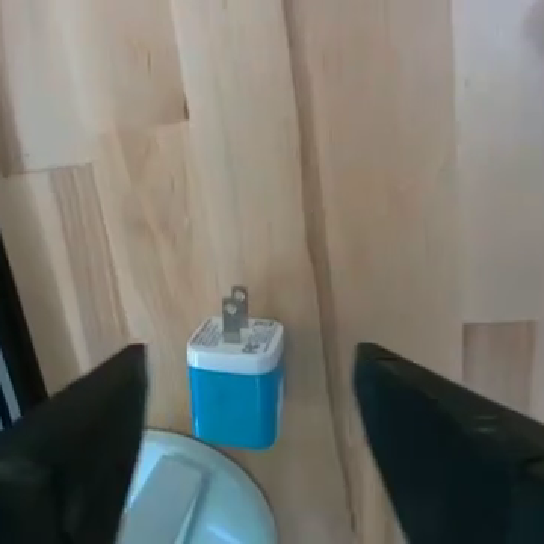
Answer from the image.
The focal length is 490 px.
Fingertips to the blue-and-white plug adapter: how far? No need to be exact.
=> 6 centimeters
